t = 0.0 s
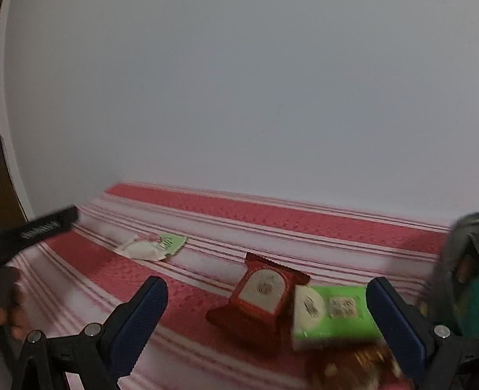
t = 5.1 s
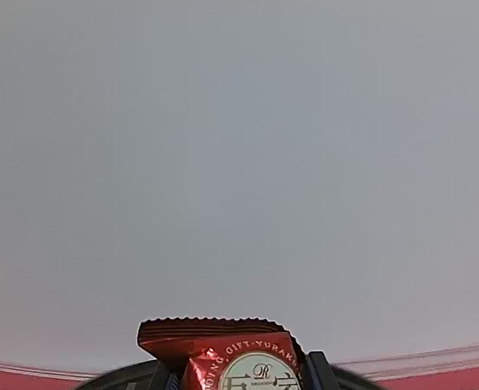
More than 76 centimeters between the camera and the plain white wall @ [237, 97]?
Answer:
No
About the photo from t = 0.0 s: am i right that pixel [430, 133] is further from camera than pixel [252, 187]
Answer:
No
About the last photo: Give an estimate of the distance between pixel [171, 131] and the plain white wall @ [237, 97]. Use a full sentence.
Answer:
Going straight from pixel [171, 131] to the plain white wall @ [237, 97] covers 7.3 centimeters.
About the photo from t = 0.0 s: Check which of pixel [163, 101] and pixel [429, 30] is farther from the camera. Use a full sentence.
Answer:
Looking at pixel [163, 101] and pixel [429, 30], the one further back is pixel [163, 101].
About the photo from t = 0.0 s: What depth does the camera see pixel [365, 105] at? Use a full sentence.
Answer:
Seen from the camera, pixel [365, 105] lies at a depth of 26.0 centimeters.
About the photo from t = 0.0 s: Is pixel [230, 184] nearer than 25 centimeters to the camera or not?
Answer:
No
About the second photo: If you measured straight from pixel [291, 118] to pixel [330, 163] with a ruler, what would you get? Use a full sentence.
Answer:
Measured point to point, pixel [291, 118] and pixel [330, 163] are 6.2 centimeters apart.
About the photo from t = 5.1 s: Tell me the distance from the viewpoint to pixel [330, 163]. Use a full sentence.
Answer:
Seen from the camera, pixel [330, 163] lies at a depth of 37.1 centimeters.
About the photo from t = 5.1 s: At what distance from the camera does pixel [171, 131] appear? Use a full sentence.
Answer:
The camera's distance to pixel [171, 131] comes out to 35.9 centimeters.
